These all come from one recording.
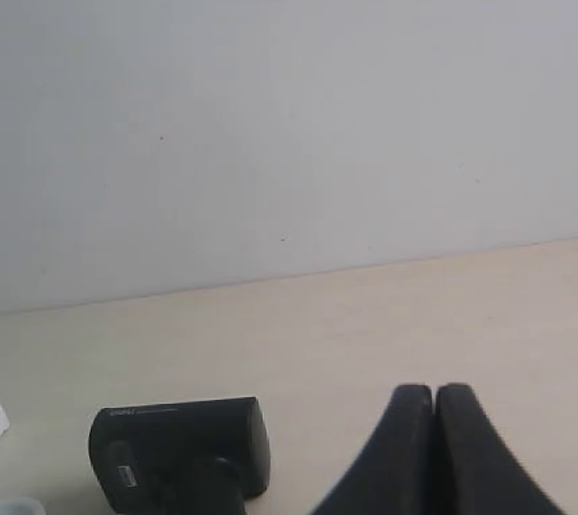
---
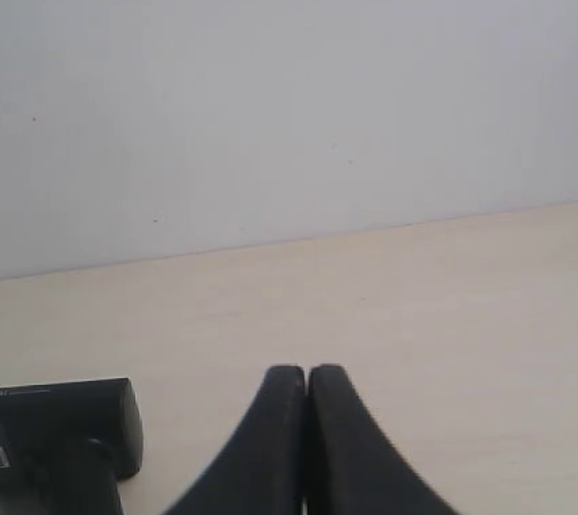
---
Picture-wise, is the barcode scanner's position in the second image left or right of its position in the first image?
left
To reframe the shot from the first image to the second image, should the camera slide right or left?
right
